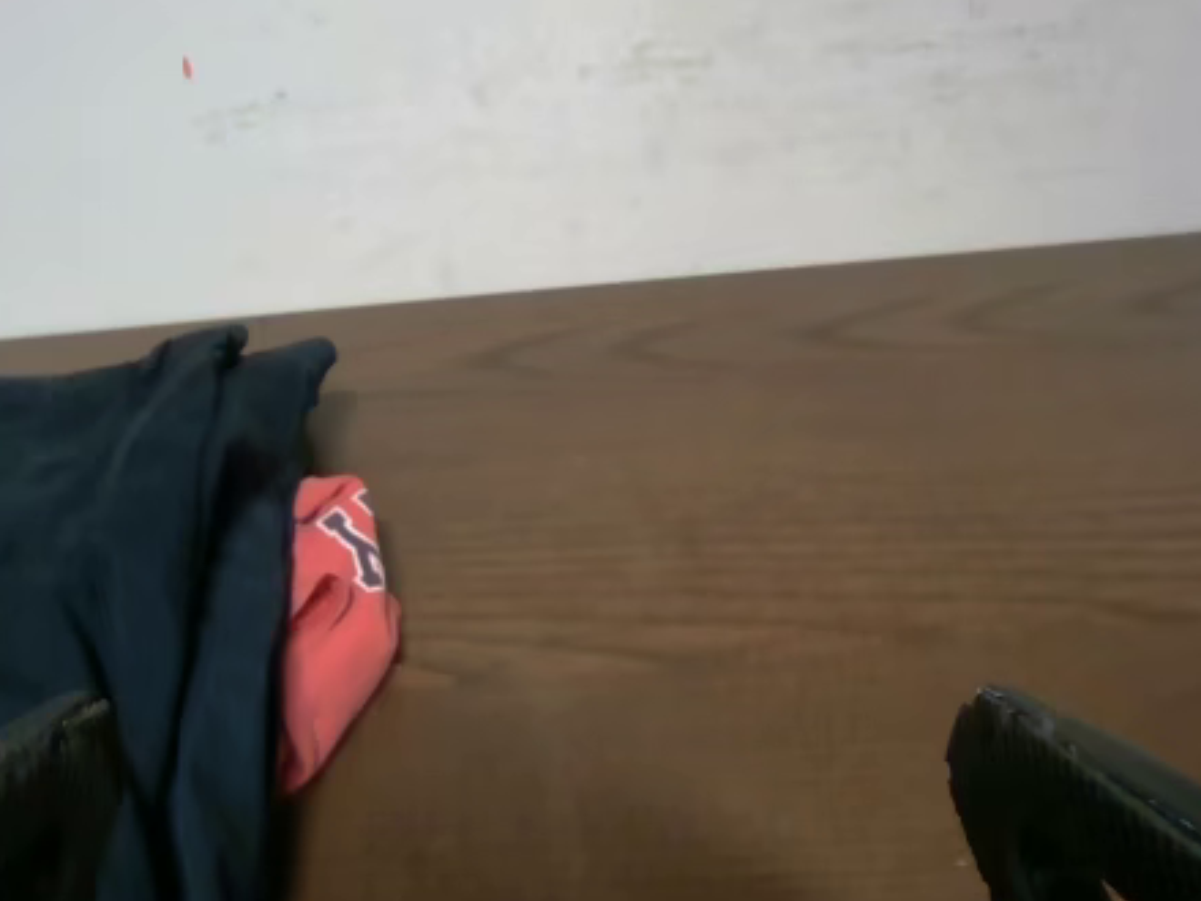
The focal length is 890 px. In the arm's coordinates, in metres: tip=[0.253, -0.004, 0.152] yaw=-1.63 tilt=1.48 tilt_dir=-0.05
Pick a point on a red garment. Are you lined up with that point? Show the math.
Red garment: at (337, 626)
Going straight down, the gripper lands: below the image
Offset right in the image: about -0.080 m
Offset up in the image: about 0.164 m
Image right, in the arm's axes = (cos(yaw), sin(yaw)) = (cos(-1.63), sin(-1.63)) = (-0.059, -0.998)
Image up, in the arm's axes = (-sin(yaw), cos(yaw)) = (0.998, -0.059)
Move = offset right * image right + offset up * image up = -0.080 * (-0.059, -0.998) + 0.164 * (0.998, -0.059) = (0.168, 0.070) m
Target = tip + move = (0.253, -0.004) + (0.168, 0.070) = (0.421, 0.066) m
Length of the move = sqrt(0.168^2 + 0.070^2) = 0.182 m
Lined up (within 0.02 m)? 0.182 >= 0.02, so no
